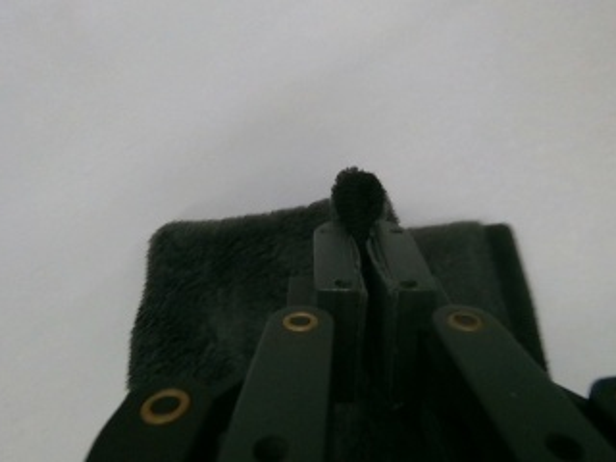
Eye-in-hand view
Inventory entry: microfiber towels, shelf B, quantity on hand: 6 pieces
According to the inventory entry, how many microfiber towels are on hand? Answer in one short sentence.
There are 6 pieces on hand.
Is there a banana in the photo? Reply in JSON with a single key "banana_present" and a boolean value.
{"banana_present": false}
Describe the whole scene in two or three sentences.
A dark gripper reaches in from the bottom of the view and pinches part of a dark, fuzzy piece of fabric. The fabric lies on a plain, pale surface. Ring-shaped brass-coloured details are visible on the gripper.
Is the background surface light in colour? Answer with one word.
Yes
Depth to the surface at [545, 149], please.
174 millimetres from the camera.
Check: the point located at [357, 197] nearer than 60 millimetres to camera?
No
